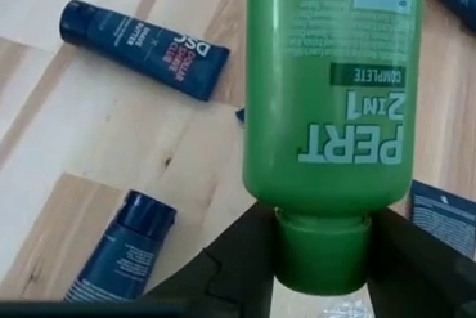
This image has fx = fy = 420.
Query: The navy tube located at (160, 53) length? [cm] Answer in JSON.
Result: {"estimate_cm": 10.3}
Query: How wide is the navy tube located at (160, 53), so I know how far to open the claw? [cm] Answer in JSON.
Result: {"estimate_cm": 3.2}
